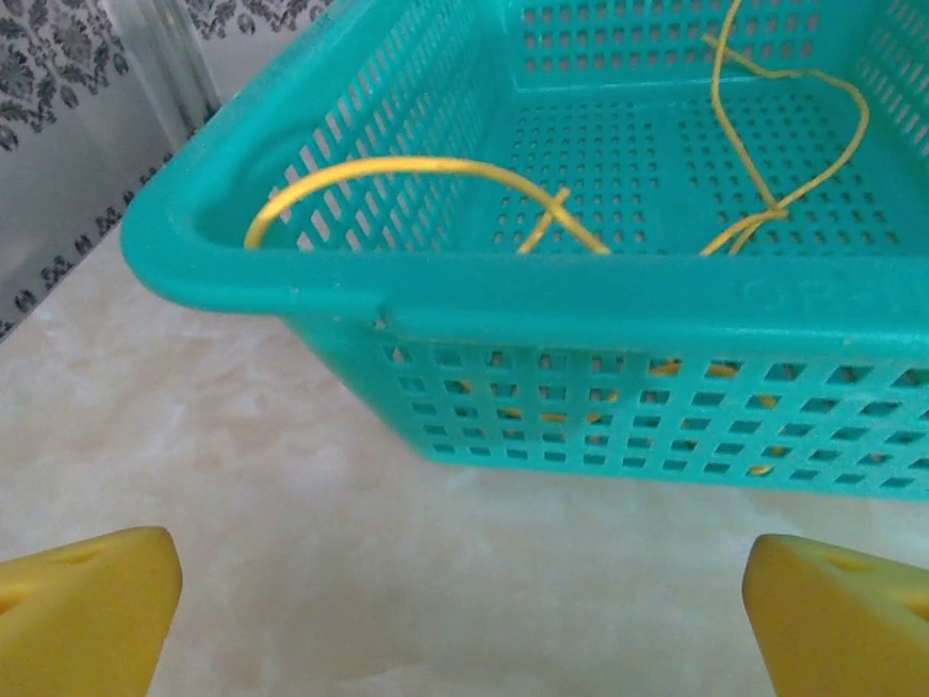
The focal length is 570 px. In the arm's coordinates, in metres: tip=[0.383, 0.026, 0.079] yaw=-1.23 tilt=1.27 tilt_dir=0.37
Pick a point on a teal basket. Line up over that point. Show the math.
Teal basket: at (682, 333)
Spot straight below the gripper: (483, 689)
Error right in the picture ≈ 0.033 m
Error up in the picture ≈ 0.013 m
Picture right, in the arm's axes = (cos(yaw), sin(yaw)) = (cos(-1.23), sin(-1.23)) = (0.334, -0.942)
Picture up, in the arm's axes = (-sin(yaw), cos(yaw)) = (0.942, 0.334)
Move = error right × picture right + error up × picture up = 0.033 × (0.334, -0.942) + 0.013 × (0.942, 0.334) = (0.023, -0.027) m
New position = tip + move = (0.383, 0.026) + (0.023, -0.027) = (0.406, -0.001) m
Length of the move = √(0.023² + (-0.027)²) = 0.035 m
Lined up before moving (within 0.02 m)? 0.035 ≥ 0.02, so no
